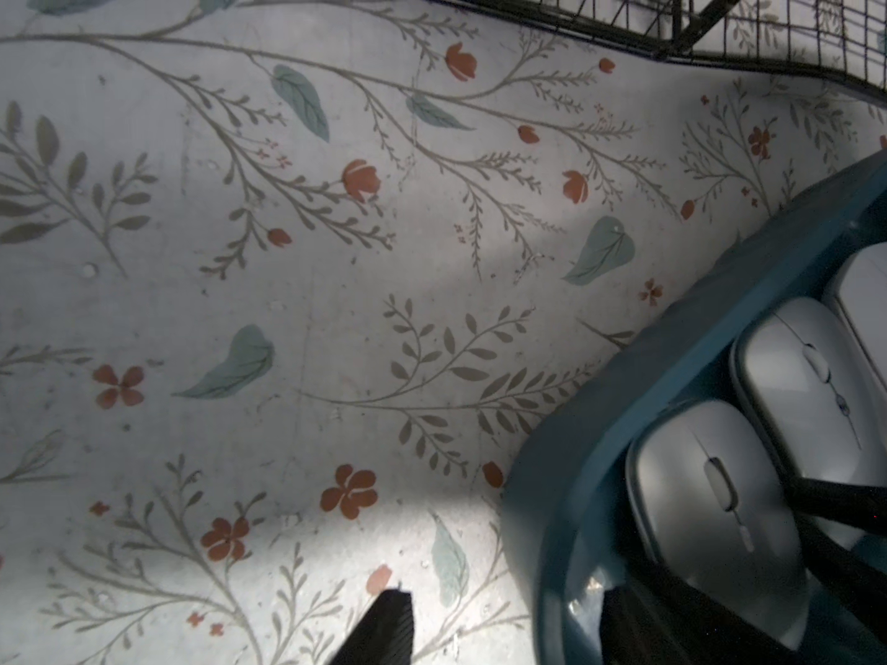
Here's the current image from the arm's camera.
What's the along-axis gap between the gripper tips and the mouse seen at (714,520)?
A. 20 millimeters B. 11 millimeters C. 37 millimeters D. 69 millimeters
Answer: C
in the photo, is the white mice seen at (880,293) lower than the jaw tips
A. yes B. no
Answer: B
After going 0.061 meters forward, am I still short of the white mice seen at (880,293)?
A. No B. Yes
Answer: B
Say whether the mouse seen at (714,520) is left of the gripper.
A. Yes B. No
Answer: B
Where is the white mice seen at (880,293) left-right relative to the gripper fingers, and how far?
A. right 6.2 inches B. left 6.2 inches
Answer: A
